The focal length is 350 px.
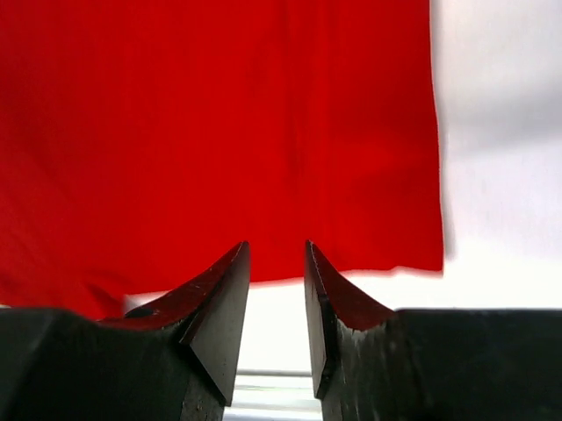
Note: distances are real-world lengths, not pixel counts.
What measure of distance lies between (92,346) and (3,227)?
1.319 ft

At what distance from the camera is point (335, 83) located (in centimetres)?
19.8

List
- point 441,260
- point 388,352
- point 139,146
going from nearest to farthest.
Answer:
point 388,352 < point 441,260 < point 139,146

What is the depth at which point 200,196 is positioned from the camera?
260 millimetres

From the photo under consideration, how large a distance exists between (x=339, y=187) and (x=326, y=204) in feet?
0.053

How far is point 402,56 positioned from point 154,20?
15.1 cm

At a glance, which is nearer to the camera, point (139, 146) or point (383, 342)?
point (383, 342)

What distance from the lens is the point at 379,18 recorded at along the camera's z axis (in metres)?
0.178

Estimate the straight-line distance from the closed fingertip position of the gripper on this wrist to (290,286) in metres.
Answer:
0.135

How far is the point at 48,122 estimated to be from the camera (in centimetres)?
26.9

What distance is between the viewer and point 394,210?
22.2 cm

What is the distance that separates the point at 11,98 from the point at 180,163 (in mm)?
151

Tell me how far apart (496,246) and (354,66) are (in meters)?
0.142

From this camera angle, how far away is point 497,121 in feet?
0.611

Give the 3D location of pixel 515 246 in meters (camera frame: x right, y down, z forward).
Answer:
(0.141, 0.024, 0.213)

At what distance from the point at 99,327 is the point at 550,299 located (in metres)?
0.267

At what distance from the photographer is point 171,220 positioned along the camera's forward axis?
279 mm

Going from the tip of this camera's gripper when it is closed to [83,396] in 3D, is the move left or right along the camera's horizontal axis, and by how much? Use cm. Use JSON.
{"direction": "left", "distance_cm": 1.9}

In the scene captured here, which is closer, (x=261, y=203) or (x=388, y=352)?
(x=388, y=352)

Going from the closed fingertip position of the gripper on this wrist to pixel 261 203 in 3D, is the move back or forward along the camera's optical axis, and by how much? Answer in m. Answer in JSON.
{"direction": "forward", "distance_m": 0.099}

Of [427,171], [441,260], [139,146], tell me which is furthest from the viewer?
[139,146]

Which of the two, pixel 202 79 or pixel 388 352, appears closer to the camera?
pixel 388 352

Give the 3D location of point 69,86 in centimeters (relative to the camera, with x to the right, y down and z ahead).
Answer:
(-16.0, -9.0, 24.9)

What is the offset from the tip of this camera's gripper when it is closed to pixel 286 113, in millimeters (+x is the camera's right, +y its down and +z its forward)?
(4, -78, 65)

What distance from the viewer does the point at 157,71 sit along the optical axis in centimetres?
22.5

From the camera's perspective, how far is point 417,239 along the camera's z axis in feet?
0.743

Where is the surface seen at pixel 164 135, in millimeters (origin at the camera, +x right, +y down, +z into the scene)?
(-88, -52, 246)
